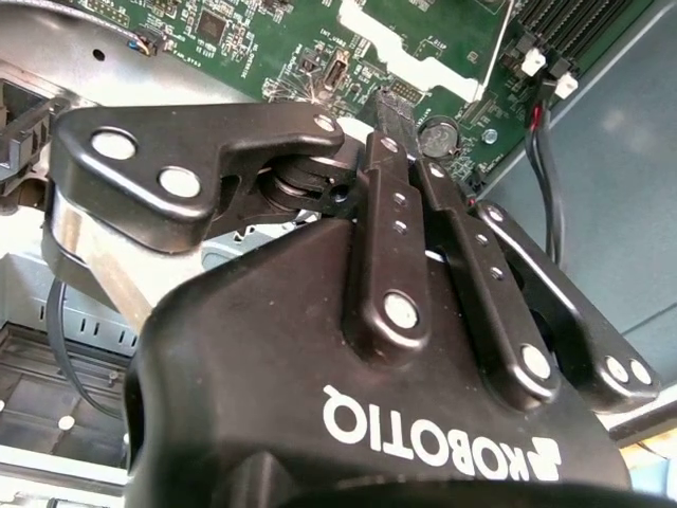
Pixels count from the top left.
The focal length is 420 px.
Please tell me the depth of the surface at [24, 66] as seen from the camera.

18.8 centimeters from the camera.

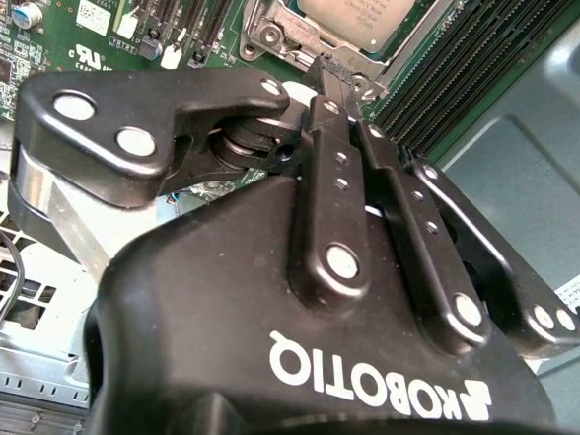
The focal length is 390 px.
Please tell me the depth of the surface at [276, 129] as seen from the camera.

12.3 centimeters from the camera.

